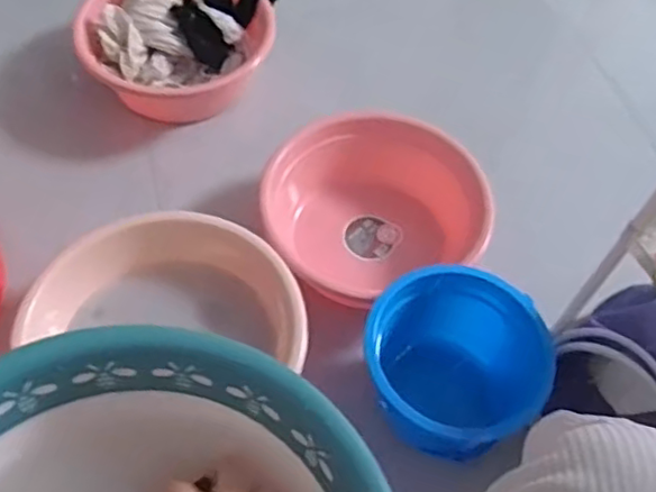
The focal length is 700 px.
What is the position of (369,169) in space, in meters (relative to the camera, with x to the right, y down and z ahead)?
(0.060, -0.113, 1.022)

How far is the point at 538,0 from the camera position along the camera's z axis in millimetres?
2051

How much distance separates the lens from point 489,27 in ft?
6.572

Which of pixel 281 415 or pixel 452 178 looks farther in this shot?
pixel 452 178

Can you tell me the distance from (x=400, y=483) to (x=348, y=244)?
338 millimetres

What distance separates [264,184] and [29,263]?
0.339 m

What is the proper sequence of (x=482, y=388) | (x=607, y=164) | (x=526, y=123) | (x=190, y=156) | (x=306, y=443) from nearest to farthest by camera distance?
(x=306, y=443) → (x=482, y=388) → (x=190, y=156) → (x=607, y=164) → (x=526, y=123)

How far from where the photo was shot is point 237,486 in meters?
0.507

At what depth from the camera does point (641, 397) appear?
0.765 m

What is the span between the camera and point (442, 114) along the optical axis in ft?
6.890

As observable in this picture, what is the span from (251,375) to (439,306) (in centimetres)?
39.2

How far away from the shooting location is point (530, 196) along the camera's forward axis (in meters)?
2.096

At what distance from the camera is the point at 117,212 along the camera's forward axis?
38.23 inches

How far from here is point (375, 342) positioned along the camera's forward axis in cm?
78.0

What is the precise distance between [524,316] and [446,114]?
1413mm

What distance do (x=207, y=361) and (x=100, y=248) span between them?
387 mm

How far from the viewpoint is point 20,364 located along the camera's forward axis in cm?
49.0

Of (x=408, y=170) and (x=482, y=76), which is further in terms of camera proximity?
(x=482, y=76)

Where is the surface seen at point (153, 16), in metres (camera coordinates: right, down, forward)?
(-0.284, -0.374, 1.128)

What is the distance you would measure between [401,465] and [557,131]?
1585 mm

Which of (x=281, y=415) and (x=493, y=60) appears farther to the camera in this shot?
(x=493, y=60)

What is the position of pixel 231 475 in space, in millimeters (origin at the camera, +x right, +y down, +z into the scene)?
(-71, 169, 513)

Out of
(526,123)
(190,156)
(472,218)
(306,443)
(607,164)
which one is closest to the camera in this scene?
(306,443)
